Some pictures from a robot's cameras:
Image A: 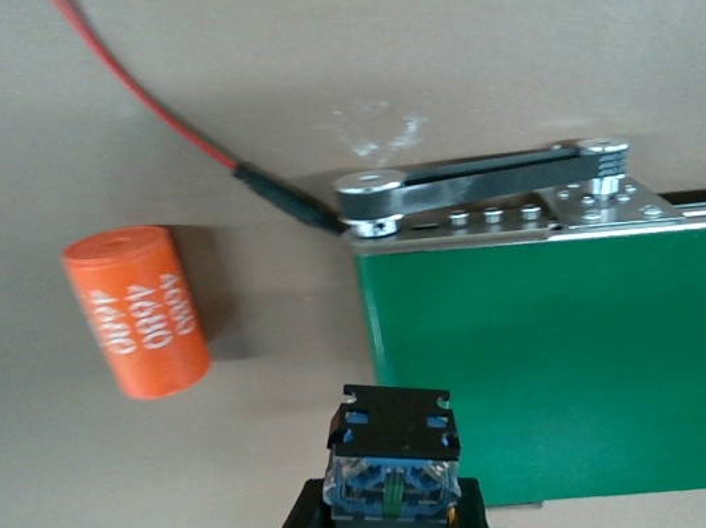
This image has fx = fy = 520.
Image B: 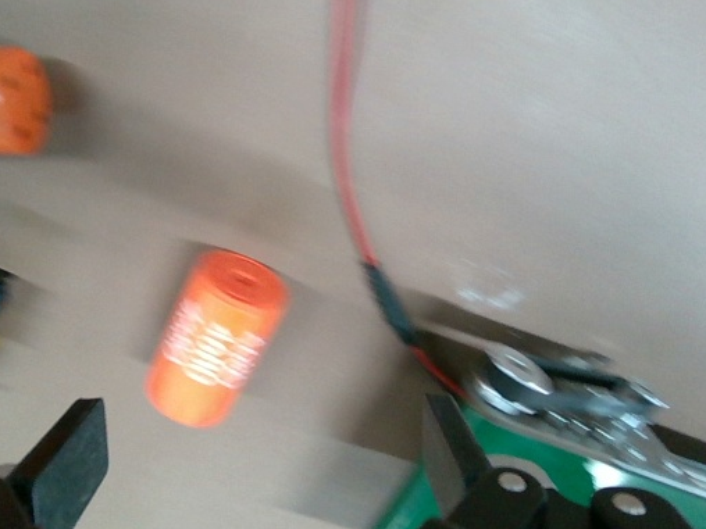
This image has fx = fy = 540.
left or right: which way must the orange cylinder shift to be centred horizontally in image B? right
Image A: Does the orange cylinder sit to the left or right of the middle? left
